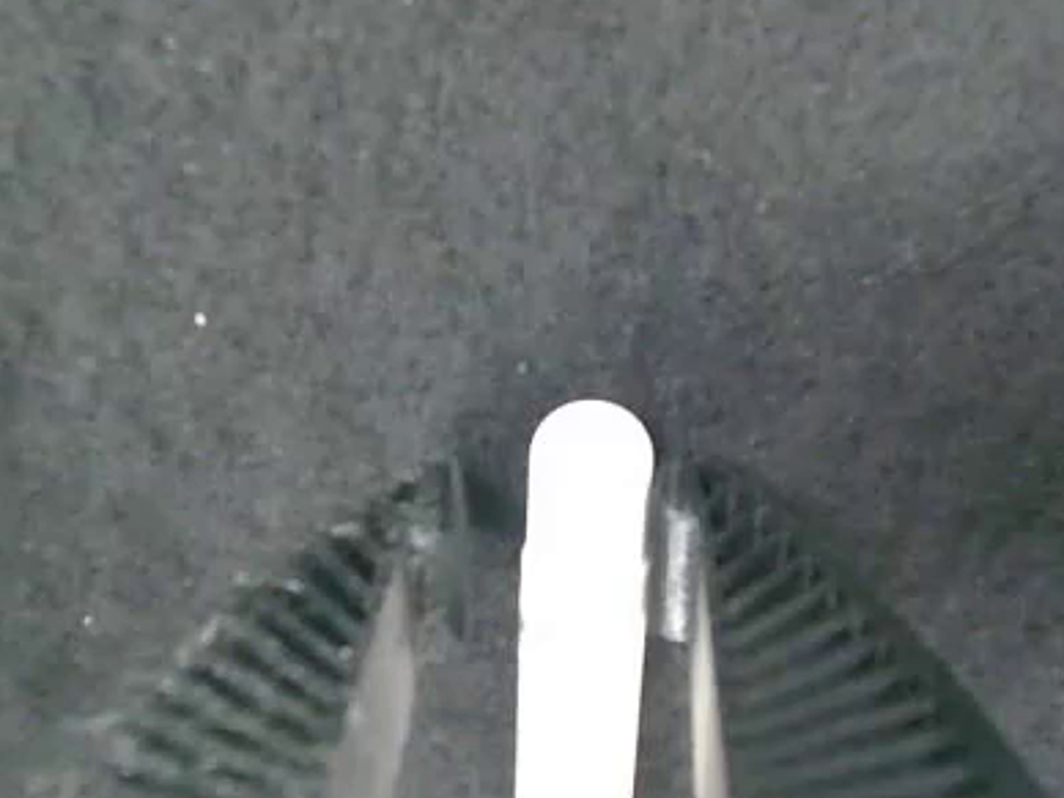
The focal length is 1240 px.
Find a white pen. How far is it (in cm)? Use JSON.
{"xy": [585, 629], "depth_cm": 12.0}
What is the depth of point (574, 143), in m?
0.11
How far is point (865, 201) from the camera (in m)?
0.11
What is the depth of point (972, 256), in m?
0.11
